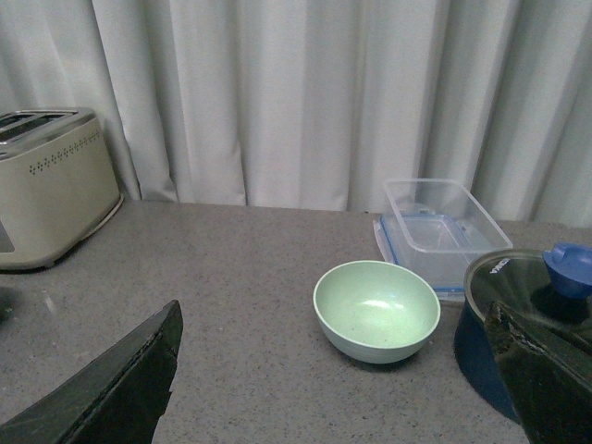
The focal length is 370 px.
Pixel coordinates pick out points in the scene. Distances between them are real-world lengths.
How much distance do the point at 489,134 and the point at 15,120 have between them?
0.775 metres

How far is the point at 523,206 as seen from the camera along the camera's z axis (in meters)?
0.632

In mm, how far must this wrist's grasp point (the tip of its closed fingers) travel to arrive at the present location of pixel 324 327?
284

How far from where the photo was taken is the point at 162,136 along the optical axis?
654mm

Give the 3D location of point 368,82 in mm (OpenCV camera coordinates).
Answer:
(111, -222, 567)

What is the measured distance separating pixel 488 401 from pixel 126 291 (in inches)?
17.70

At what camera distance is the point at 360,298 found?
45.1 centimetres

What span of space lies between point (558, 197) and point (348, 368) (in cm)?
50.1

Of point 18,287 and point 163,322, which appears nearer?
point 163,322

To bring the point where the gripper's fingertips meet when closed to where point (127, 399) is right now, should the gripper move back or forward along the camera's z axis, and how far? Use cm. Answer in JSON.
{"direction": "back", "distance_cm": 2.9}

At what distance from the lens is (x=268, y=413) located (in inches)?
13.60

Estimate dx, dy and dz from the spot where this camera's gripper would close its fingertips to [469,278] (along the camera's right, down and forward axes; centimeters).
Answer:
(16.2, 2.9, 26.0)

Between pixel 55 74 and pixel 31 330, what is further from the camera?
pixel 55 74

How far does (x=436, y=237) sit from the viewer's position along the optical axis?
23.71 inches

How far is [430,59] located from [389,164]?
0.169 m

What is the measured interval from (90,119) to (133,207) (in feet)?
0.586

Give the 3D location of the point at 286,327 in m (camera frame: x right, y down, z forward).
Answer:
(-0.012, 0.121, 0.438)

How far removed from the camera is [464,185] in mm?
624

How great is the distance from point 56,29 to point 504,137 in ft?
2.391

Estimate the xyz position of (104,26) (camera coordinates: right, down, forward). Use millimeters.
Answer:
(-283, -297, 540)

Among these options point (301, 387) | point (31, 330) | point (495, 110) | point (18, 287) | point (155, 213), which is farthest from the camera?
point (155, 213)

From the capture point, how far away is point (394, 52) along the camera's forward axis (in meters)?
0.535

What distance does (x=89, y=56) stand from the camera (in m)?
0.584

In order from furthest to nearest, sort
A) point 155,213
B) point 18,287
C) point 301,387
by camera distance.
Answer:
1. point 155,213
2. point 18,287
3. point 301,387

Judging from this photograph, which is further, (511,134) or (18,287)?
(511,134)

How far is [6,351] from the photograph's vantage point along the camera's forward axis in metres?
0.417

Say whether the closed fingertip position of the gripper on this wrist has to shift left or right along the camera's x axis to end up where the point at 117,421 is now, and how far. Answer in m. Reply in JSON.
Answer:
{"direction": "left", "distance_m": 0.041}
